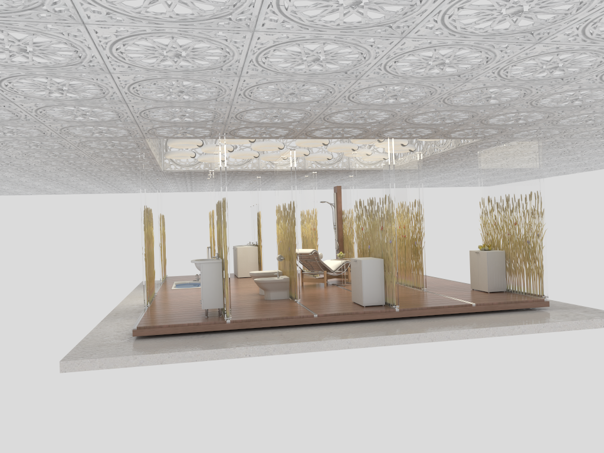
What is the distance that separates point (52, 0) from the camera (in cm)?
340

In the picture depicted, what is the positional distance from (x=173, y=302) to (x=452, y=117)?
562 centimetres

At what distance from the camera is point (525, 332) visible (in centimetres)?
713

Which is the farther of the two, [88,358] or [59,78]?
[88,358]

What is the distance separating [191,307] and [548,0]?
6.77 meters

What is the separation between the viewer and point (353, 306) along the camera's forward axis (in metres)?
8.19

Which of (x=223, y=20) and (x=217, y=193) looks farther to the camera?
(x=217, y=193)

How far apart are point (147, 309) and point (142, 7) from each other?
5.93 metres

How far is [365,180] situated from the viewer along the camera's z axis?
29.2 feet

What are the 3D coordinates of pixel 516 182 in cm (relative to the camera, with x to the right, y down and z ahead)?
(364, -75, 888)

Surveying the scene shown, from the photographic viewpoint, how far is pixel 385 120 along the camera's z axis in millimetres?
7694

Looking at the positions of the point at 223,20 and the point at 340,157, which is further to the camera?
the point at 340,157

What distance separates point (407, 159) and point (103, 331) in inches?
247

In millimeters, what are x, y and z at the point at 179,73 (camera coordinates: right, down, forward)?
(-1184, -1480, 5059)

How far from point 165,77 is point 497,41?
3107mm

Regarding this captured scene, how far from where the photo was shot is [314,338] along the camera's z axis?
6.69 metres

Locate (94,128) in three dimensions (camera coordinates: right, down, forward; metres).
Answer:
(-3.01, -1.42, 7.58)

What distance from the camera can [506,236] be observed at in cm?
920

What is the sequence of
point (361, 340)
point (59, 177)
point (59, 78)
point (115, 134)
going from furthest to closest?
1. point (59, 177)
2. point (115, 134)
3. point (361, 340)
4. point (59, 78)

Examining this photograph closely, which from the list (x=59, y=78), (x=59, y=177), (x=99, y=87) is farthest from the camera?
(x=59, y=177)

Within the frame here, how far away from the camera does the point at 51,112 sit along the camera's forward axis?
655 centimetres

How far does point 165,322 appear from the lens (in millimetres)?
7317

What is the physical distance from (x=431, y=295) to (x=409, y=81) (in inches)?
182
